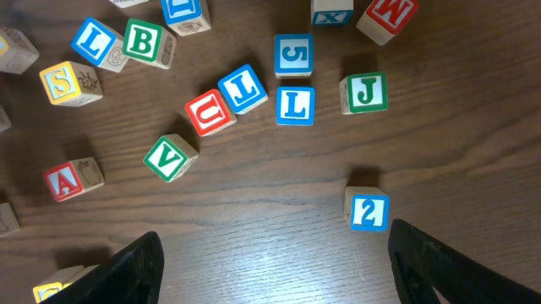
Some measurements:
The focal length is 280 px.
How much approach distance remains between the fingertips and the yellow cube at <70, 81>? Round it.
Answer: Still 16 centimetres.
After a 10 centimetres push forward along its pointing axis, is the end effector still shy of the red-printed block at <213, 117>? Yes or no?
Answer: yes
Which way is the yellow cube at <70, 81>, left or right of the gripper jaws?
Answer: Left, as far as I can tell.
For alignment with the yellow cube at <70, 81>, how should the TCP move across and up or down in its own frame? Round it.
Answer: Shift 17 centimetres left and 3 centimetres up.
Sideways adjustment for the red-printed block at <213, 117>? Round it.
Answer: Something like 5 centimetres left.
